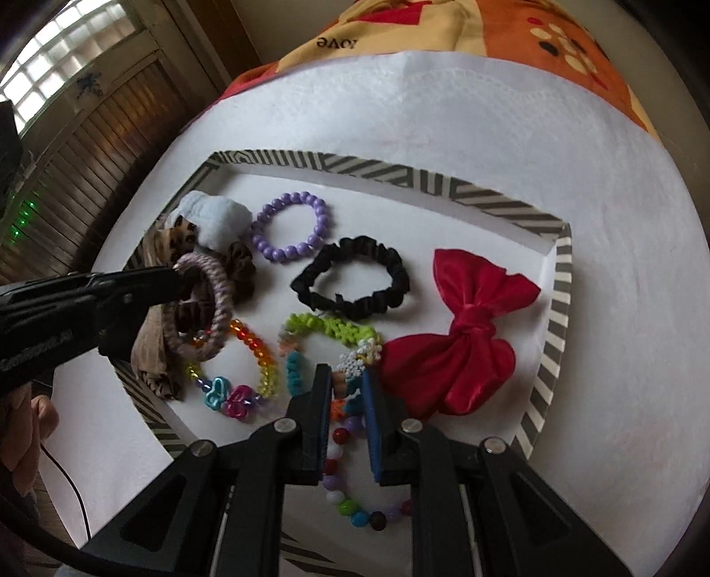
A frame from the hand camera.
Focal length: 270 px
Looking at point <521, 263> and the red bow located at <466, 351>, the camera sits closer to the red bow located at <466, 351>.
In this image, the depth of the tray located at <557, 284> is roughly 115 mm.
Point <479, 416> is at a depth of 122 mm.
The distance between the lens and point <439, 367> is 117 mm.
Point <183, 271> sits 139 mm from the camera.
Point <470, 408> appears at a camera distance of 97 mm.
